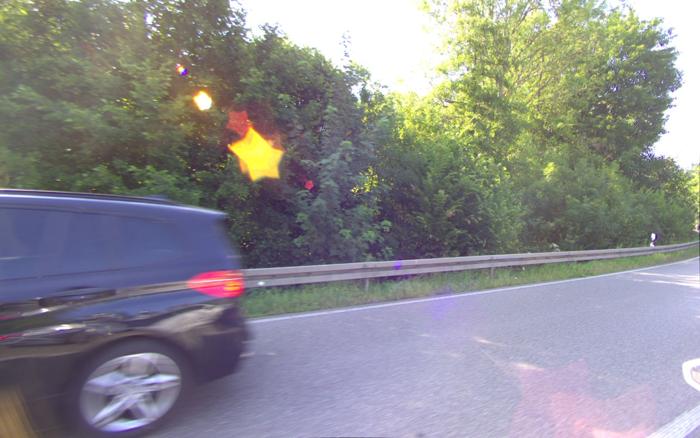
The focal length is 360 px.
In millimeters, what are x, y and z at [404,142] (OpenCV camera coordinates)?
(2056, -3028, 14242)

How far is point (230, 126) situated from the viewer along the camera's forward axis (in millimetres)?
7977

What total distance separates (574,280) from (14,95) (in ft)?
41.7

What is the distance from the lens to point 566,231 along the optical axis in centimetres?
1491

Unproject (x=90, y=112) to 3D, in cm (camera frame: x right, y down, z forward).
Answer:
(-500, -200, 686)

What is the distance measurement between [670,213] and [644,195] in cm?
213

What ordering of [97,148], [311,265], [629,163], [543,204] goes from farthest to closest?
[629,163]
[543,204]
[97,148]
[311,265]

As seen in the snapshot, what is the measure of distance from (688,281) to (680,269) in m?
3.14

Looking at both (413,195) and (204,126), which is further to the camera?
(413,195)

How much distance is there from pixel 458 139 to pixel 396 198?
2.68 meters

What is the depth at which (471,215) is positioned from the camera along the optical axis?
1115 cm

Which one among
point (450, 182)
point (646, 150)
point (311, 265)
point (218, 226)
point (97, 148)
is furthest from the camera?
point (646, 150)

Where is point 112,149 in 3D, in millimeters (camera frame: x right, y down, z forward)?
(-5537, -1590, 8258)

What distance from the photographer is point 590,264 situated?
39.3ft

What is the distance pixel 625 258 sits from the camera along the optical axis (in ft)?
44.3

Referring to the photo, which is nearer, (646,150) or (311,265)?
(311,265)

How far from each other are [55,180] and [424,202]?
8.87 meters

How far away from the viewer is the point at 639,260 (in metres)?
14.0

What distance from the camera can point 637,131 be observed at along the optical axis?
30179mm

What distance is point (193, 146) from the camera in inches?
357

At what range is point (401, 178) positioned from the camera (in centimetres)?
1102

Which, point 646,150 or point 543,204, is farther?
point 646,150

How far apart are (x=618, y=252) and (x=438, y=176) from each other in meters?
8.22
